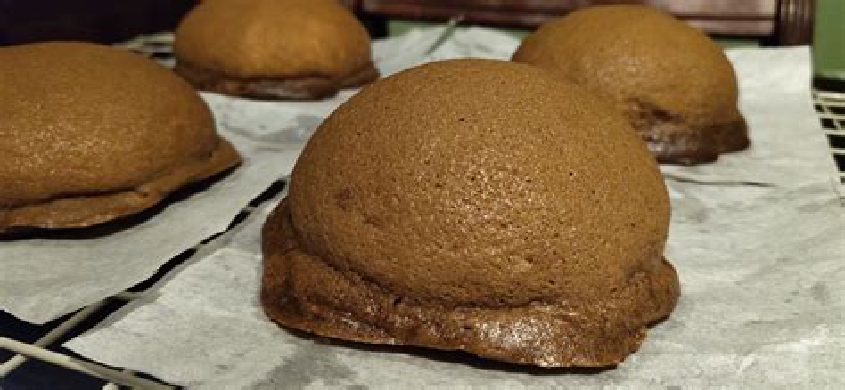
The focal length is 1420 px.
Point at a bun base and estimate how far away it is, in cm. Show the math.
Position in the image: (457, 325)
Edges: (264, 289), (664, 317)
Span in the image = √((664 − 264)² + (317 − 289)²) = 401 px
Real span ≈ 9.7 cm
Depth = focal length × real span / span in the image = 1420 × 9.7 / 401 = 34.3 cm
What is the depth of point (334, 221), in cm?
35.4
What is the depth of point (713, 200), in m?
0.441
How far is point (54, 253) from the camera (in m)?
0.393
